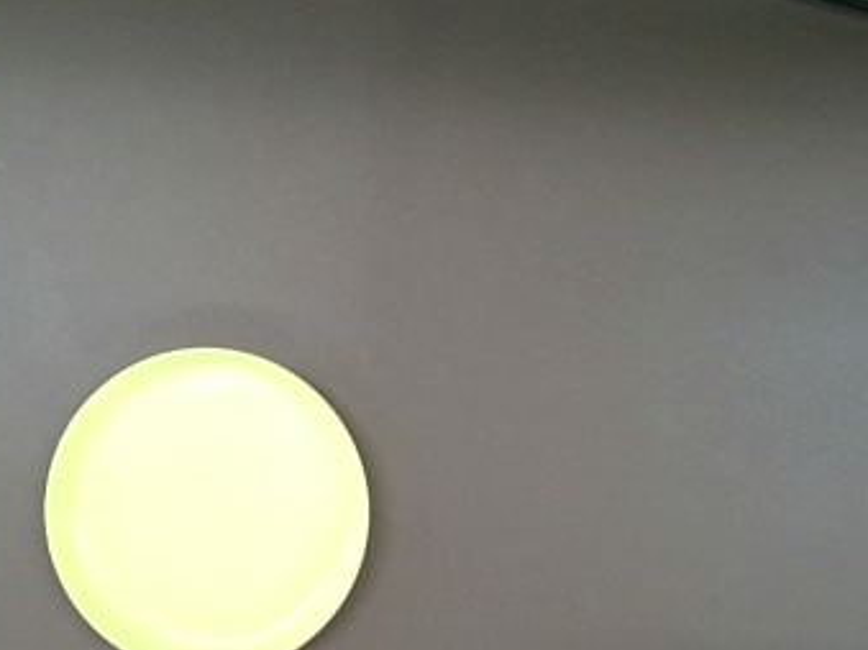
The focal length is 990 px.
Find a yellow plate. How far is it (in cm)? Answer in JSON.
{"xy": [206, 495], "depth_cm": 57.5}
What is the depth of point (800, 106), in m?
0.549
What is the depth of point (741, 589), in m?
0.551
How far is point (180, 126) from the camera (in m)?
0.580
